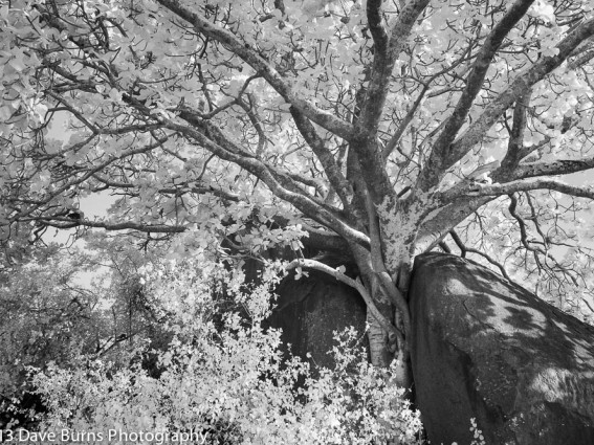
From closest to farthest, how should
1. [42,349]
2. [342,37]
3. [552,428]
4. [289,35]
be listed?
[552,428] < [289,35] < [342,37] < [42,349]

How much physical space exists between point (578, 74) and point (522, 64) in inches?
56.7

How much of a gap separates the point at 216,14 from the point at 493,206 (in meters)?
8.40

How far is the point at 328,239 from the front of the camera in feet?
26.8

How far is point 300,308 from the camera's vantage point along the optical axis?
7906 mm

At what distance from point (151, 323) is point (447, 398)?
6335mm

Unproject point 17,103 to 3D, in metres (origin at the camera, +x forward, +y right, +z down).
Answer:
(3.48, -2.10, -0.90)

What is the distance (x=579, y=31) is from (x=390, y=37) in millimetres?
2047

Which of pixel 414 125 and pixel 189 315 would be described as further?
pixel 414 125

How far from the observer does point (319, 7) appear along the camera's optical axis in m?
5.02

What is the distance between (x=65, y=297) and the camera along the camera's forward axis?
10.2m

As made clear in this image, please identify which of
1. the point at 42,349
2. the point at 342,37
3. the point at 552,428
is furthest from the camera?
the point at 42,349

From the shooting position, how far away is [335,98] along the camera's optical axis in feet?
28.9

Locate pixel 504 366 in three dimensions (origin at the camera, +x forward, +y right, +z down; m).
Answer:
(5.09, 2.28, 1.59)

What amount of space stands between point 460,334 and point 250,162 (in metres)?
3.53

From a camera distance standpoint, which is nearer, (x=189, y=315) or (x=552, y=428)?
(x=552, y=428)

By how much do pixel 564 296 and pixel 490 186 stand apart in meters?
5.44

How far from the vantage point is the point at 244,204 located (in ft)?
20.4

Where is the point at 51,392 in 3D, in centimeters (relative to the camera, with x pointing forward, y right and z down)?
(621, -328, 227)

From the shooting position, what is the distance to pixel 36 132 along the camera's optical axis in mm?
5590

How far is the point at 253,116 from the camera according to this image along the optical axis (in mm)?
7130

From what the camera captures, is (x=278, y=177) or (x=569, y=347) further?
(x=278, y=177)

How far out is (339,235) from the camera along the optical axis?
24.4ft
